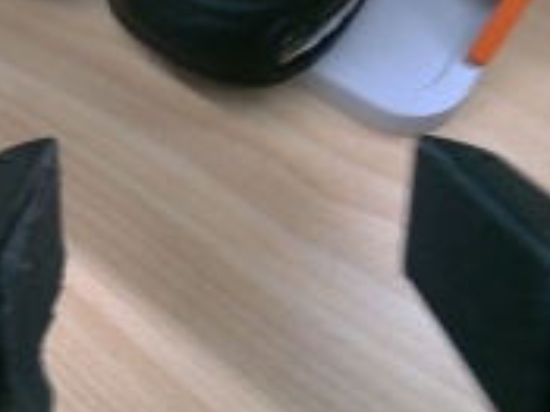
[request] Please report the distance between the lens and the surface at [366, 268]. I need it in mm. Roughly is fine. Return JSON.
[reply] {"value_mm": 202}
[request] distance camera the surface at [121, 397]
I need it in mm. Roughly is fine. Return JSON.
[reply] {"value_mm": 180}
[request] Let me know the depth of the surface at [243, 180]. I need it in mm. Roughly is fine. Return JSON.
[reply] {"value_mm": 207}
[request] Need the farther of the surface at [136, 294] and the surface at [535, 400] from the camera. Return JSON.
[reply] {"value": "surface at [136, 294]"}
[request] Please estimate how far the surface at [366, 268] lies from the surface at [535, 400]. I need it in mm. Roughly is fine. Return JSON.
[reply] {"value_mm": 123}
